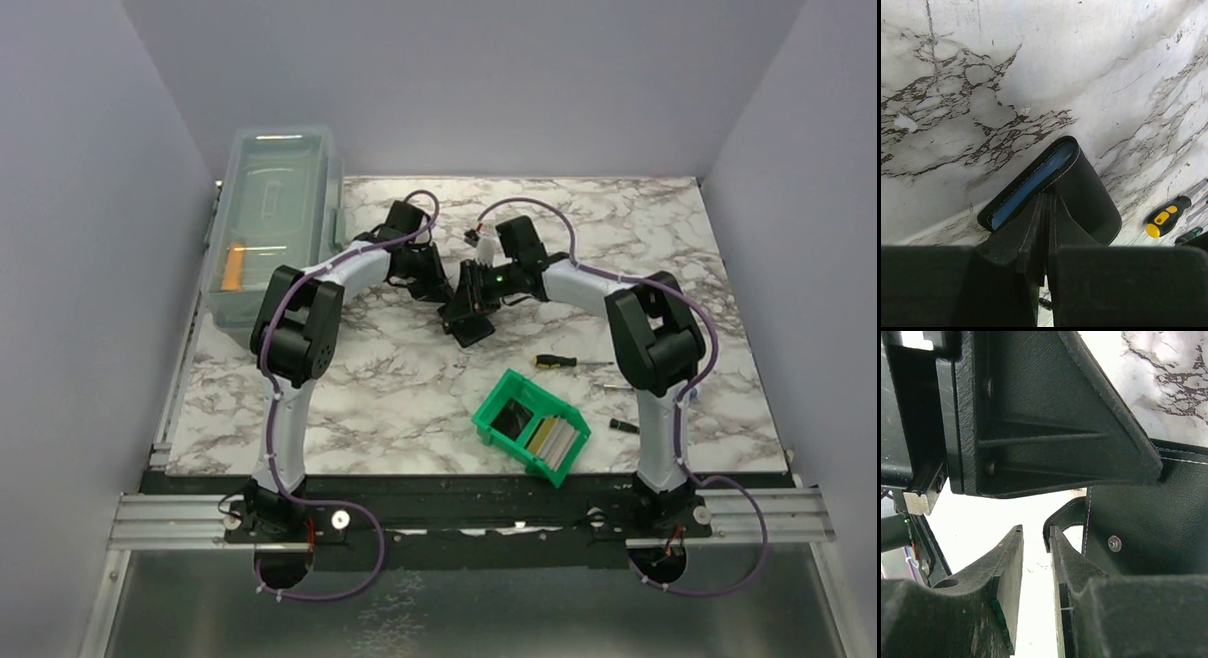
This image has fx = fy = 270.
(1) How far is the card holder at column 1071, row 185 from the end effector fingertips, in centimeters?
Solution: 1.8
